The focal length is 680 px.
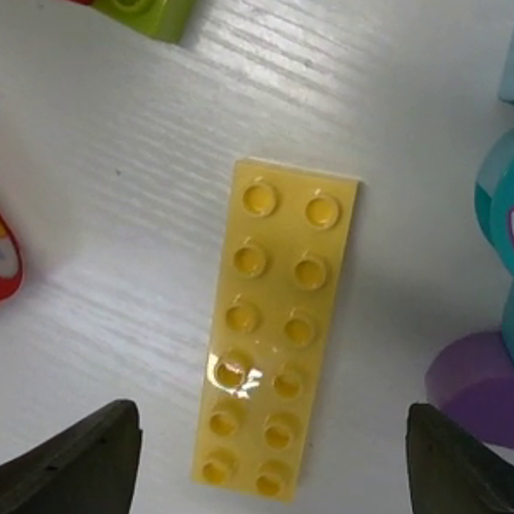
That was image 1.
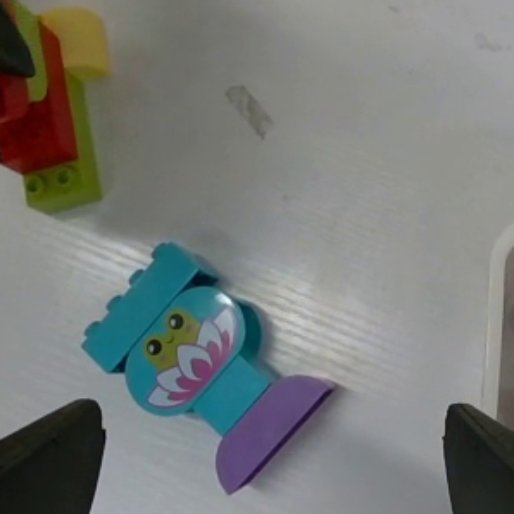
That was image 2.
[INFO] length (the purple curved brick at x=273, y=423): 5.8 cm.
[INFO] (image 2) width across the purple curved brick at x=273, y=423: 2.0 cm.
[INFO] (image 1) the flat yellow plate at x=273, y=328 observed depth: 18.3 cm.
